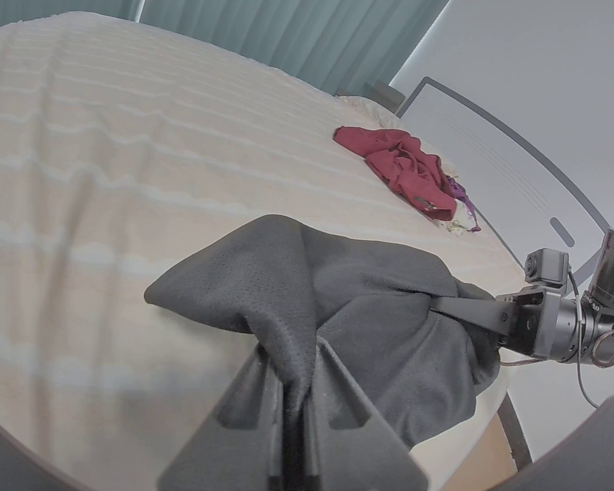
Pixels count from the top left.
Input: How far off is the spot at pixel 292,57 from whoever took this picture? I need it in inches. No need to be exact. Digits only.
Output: 47
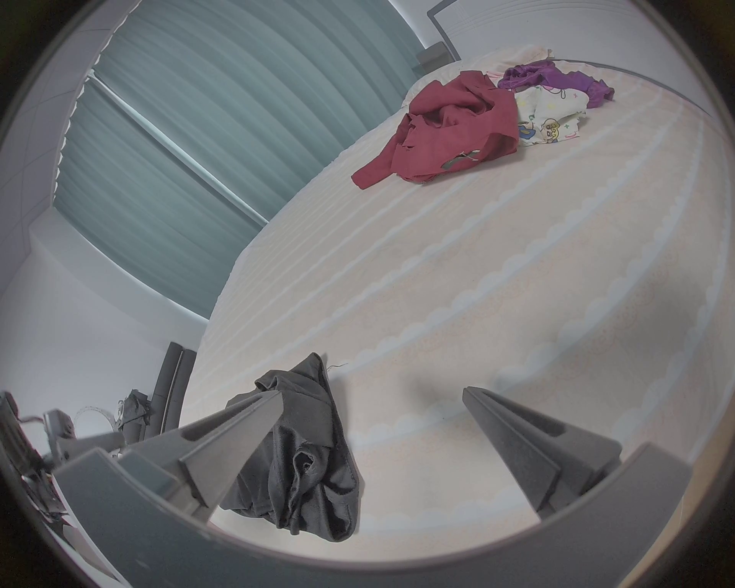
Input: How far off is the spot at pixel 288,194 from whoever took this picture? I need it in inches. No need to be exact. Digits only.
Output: 54
